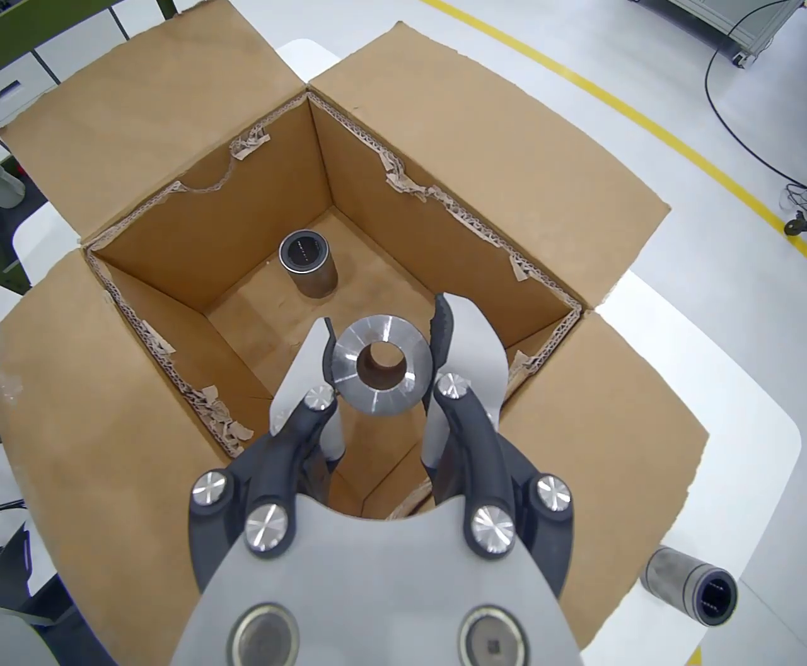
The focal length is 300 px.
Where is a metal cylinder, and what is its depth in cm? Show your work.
Location: (304, 253)
Endpoints: (286, 272), (331, 257)
Size in the image = sqrt((331 - 286)**2 + (272 - 257)**2) = 47 px
Physical size ~ 4.7 cm
Depth = focal length * physical size / size in the image = 300 * 4.7 / 47 = 30.0 cm
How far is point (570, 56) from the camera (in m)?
1.543
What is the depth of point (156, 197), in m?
0.228
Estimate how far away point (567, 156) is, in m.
0.230
